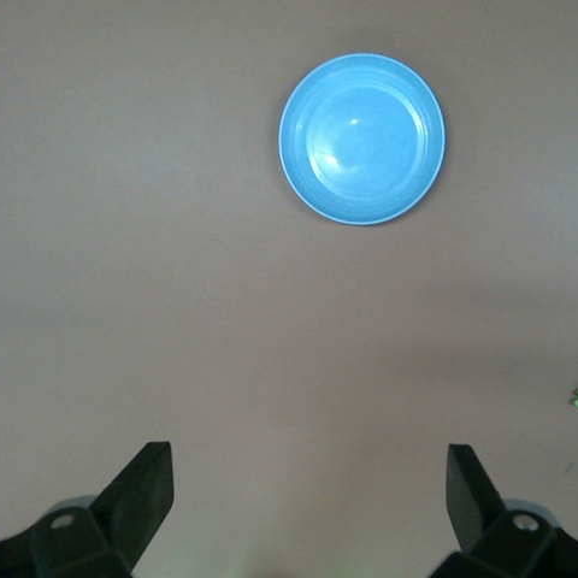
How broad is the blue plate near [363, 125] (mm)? approx. 199 millimeters
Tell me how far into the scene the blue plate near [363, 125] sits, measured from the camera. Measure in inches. approx. 22.7 inches
